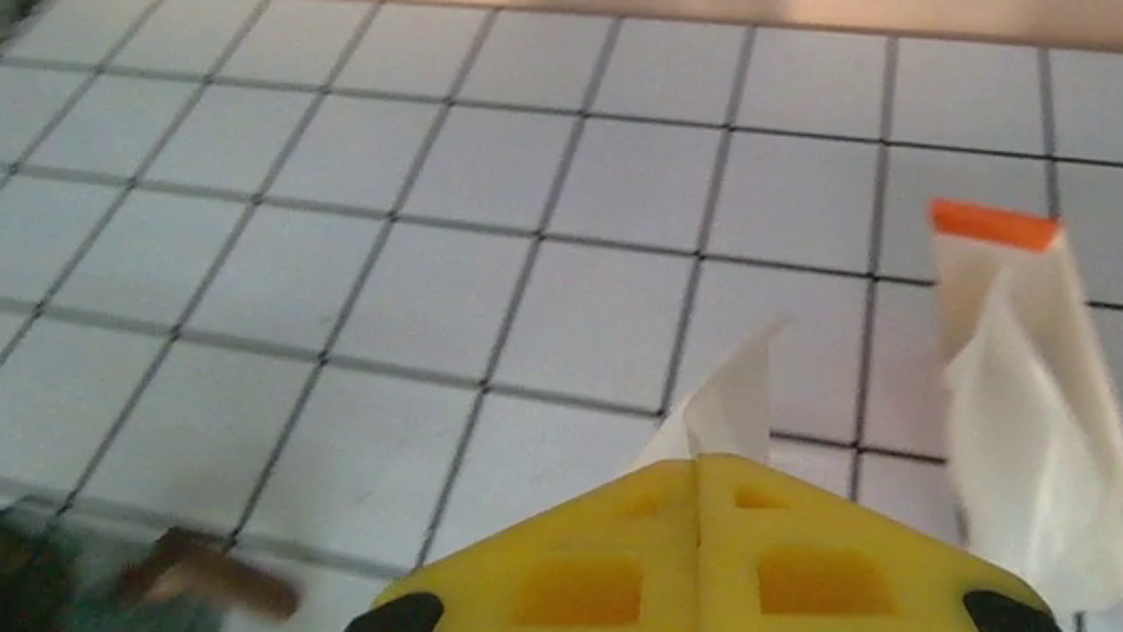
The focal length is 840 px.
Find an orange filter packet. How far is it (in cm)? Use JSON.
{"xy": [1019, 401], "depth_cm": 31.5}
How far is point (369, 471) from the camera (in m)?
0.433
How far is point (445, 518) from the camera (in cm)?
41.5
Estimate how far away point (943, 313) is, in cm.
34.3
